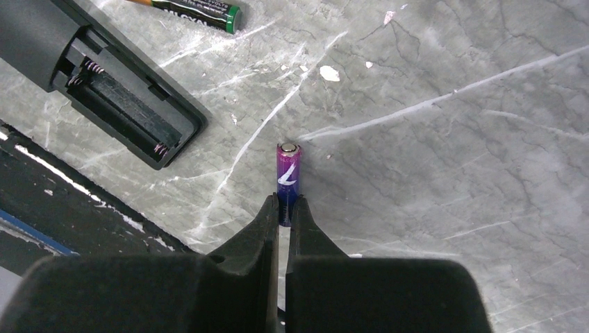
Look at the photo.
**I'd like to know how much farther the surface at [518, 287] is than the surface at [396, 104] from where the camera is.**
0.048 m

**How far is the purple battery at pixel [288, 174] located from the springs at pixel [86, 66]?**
0.093 m

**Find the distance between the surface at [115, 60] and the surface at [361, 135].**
0.103 m

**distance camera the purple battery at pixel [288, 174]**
0.132 m

